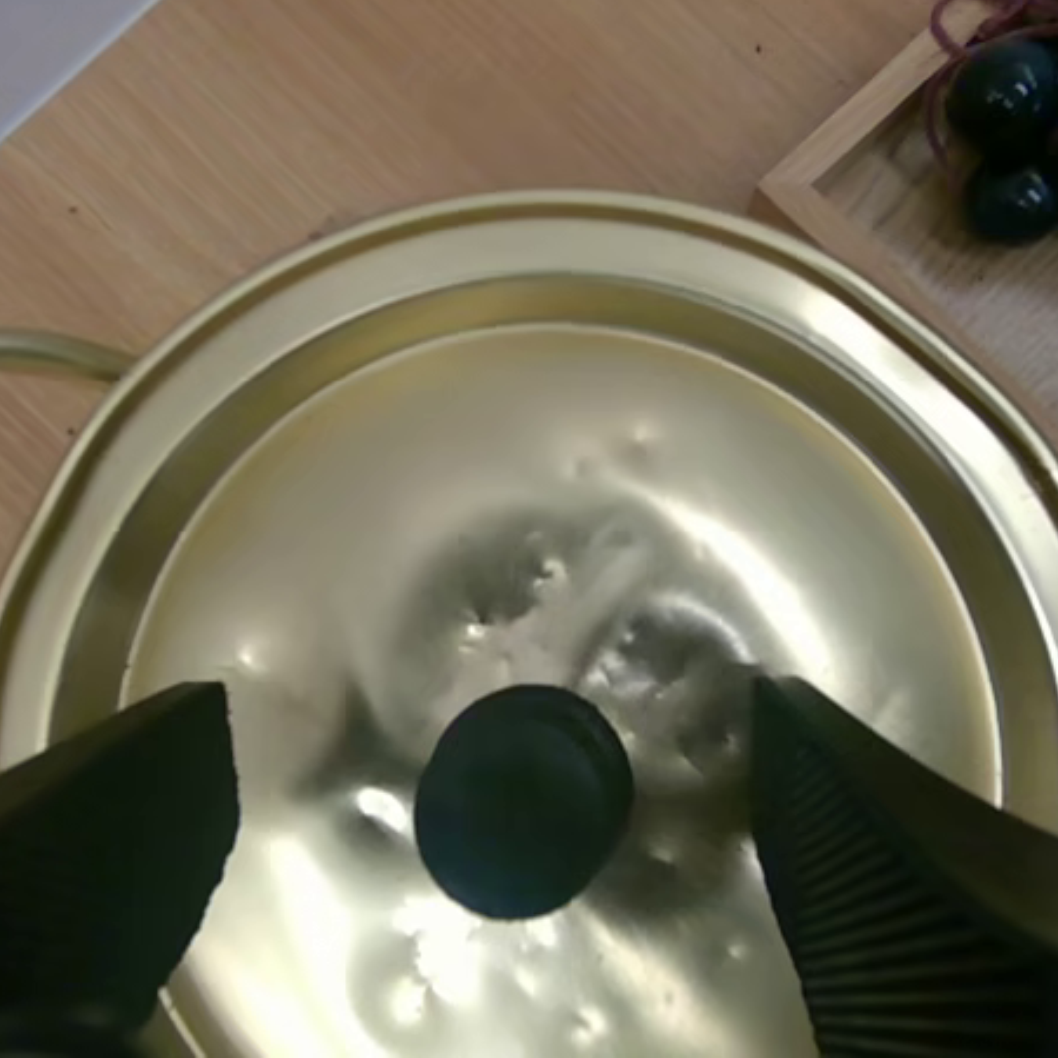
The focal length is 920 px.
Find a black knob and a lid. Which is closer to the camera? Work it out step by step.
Black knob: pixel (527, 781), depth ≈ 10.4 cm
Lid: pixel (610, 447), depth ≈ 13.8 cm
Comparison: 10.4 < 13.8
Closer: black knob
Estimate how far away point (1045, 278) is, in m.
0.200
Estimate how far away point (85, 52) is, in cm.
22.8
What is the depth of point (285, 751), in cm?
13.4
